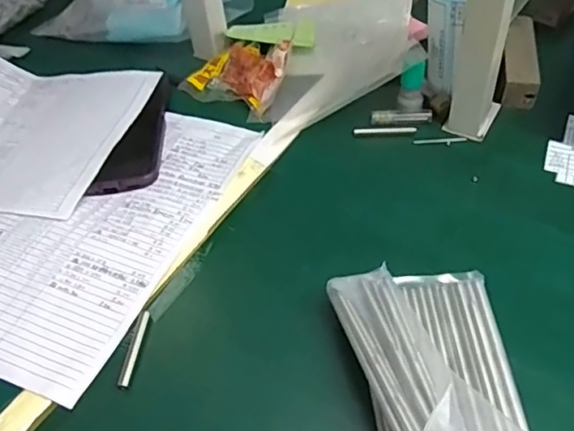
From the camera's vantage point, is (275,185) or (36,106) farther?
(36,106)

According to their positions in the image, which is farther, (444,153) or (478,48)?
(444,153)

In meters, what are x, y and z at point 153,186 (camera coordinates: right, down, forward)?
(-0.119, -0.026, 0.515)

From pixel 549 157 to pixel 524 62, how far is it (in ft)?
0.365

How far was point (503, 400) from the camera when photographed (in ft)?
1.101

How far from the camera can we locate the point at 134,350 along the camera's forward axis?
1.310 feet

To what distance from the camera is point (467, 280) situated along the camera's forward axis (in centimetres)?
40.0

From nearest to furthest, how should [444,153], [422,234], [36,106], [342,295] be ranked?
[342,295] < [422,234] < [444,153] < [36,106]

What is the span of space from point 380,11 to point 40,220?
0.433 m

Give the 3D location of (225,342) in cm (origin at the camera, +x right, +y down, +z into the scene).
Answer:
(-4.4, 9.3, 40.5)

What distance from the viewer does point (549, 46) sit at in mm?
577

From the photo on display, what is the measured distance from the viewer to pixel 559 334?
38.1 cm

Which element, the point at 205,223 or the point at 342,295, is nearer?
the point at 342,295

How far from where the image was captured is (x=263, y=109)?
1.841 feet

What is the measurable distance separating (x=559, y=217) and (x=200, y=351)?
30.9 cm

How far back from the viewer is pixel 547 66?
56.5 cm

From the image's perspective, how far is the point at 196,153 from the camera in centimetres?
54.4

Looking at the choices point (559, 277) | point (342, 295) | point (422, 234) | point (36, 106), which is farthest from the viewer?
point (36, 106)

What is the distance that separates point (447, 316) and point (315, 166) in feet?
0.643

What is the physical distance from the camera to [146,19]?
2.143ft

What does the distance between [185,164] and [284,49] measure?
0.166m

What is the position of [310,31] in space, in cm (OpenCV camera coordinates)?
(3.0, -21.4, 66.1)

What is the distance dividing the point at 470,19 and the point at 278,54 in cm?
21.3
